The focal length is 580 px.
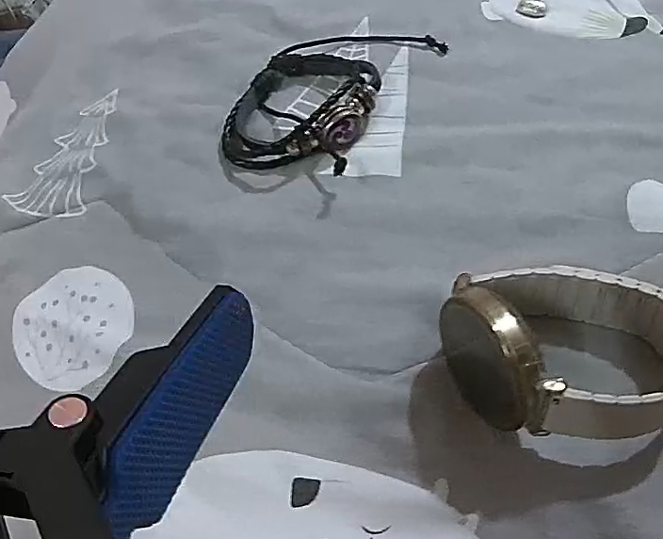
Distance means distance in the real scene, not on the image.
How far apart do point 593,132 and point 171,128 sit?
0.618ft

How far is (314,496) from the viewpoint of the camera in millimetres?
172

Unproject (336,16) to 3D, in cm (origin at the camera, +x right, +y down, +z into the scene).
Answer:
(-0.1, -12.9, 28.2)

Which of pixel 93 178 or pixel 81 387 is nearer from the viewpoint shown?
pixel 81 387

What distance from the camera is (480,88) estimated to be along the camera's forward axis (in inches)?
9.43

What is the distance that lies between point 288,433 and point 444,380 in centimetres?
5.3

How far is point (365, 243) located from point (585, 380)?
9.0 cm

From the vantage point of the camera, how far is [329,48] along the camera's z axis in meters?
0.269

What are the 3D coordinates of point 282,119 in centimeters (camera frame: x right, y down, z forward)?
(-2.3, -6.4, 25.0)

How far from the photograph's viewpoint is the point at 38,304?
228 millimetres

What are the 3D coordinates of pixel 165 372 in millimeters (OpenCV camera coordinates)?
(-28, 18, 93)

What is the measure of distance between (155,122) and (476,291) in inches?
7.07

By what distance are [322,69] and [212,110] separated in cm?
5.5

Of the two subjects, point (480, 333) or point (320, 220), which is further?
point (320, 220)

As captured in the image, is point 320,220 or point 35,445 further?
point 320,220

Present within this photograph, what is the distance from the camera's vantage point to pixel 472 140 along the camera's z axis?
8.90 inches

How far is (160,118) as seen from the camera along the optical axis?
0.873ft

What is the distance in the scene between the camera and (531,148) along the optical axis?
0.218m

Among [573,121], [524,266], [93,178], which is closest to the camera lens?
[524,266]

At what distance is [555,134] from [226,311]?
0.165 m

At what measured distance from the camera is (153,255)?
228 millimetres

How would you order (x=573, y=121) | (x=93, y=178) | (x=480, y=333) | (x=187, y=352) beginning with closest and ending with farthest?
(x=187, y=352), (x=480, y=333), (x=573, y=121), (x=93, y=178)

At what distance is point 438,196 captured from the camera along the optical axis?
0.707 ft
